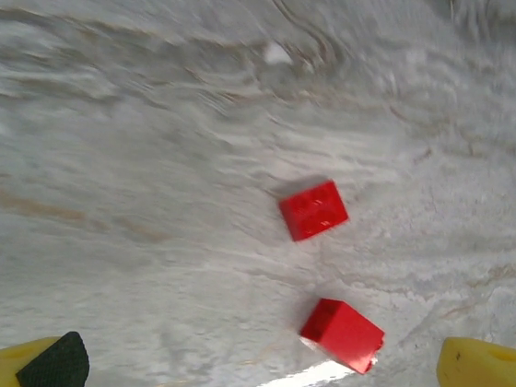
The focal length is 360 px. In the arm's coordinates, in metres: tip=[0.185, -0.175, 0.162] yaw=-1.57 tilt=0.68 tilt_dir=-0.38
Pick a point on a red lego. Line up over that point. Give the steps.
Red lego: pixel (335, 326)
Spot straight below the gripper: (191, 313)
Error right in the image ≈ 0.087 m
Error up in the image ≈ -0.007 m
Image right, in the arm's axes = (cos(yaw), sin(yaw)) = (cos(-1.57), sin(-1.57)) = (0.001, -1.000)
Image up, in the arm's axes = (-sin(yaw), cos(yaw)) = (1.000, 0.001)
Move = error right · image right + error up · image up = 0.087 · (0.001, -1.000) + (-0.007) · (1.000, 0.001) = (-0.007, -0.087) m
Target = tip + move = (0.185, -0.175) + (-0.007, -0.087) = (0.178, -0.262) m
Length of the move = √((-0.007)² + (-0.087)²) = 0.087 m
Already lined up (within 0.02 m)? 0.087 ≥ 0.02, so no
